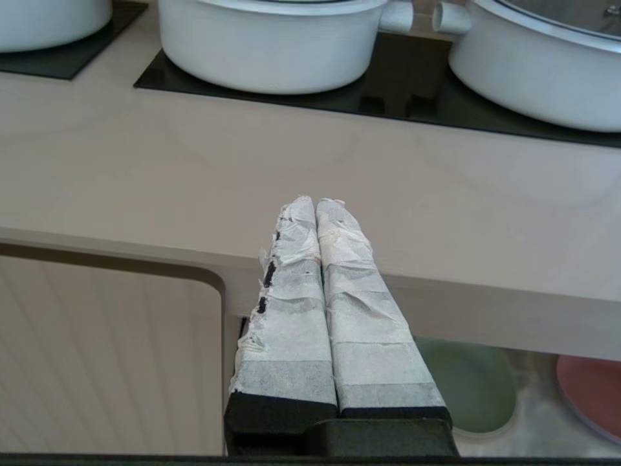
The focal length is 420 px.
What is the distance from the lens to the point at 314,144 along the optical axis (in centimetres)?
48.0

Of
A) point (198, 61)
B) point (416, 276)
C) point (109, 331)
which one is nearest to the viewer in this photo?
point (416, 276)

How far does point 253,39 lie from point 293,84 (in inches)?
2.89

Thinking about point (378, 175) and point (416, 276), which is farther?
point (378, 175)

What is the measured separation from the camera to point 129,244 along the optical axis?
1.072 feet

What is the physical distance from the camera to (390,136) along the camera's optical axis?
0.517m

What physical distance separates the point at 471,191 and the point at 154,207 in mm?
324

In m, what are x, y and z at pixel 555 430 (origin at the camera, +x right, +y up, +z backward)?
(0.412, -0.334, -0.726)

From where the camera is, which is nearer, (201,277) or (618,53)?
(201,277)

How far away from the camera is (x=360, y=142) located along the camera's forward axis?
0.499 metres

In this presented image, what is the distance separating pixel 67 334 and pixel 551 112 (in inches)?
25.82

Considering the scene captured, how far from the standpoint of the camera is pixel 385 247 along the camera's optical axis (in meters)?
0.370

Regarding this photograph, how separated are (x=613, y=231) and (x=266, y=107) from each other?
403 millimetres

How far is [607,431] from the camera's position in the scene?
0.715 metres

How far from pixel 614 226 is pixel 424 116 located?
249 millimetres

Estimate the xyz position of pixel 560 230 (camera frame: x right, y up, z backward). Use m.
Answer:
(0.247, 0.002, -0.430)

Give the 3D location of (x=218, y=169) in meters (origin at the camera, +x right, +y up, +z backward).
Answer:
(-0.094, 0.064, -0.418)

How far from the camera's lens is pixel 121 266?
0.348 meters

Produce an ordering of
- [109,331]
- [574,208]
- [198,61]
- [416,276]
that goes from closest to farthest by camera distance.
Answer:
[416,276], [109,331], [574,208], [198,61]

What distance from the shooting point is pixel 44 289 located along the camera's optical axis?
0.367 meters

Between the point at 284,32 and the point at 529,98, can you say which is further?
the point at 529,98

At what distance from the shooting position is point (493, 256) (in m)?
0.384

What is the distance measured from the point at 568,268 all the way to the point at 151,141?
1.395 ft
